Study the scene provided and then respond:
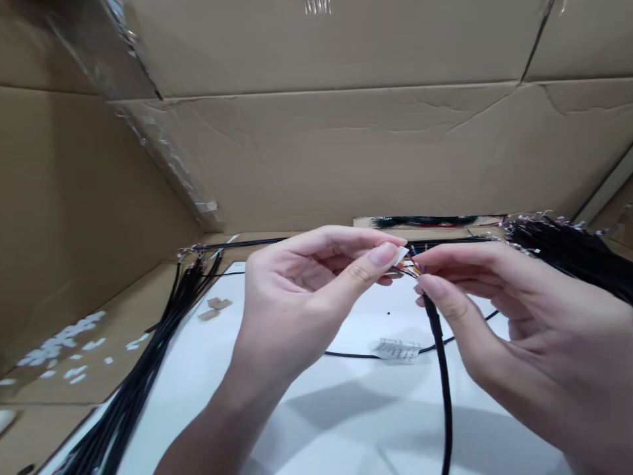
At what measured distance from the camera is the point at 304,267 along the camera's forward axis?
0.125 meters

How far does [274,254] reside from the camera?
113 millimetres

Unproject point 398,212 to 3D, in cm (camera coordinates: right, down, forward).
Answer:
(24.7, -10.1, 61.2)

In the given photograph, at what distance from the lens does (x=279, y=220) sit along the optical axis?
2.304 ft

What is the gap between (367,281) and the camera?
0.334ft

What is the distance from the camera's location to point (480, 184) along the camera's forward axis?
49.8cm

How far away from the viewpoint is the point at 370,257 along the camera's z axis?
0.107 meters

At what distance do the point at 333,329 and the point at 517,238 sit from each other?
2.220 ft

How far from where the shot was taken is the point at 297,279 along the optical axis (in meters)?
0.130

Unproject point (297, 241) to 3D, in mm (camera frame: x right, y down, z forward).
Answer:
(-9, 3, 117)

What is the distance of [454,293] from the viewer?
9.2 cm

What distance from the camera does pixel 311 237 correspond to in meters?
0.116

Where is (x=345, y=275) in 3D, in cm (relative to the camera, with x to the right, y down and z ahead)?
(1.4, 2.5, 10.3)
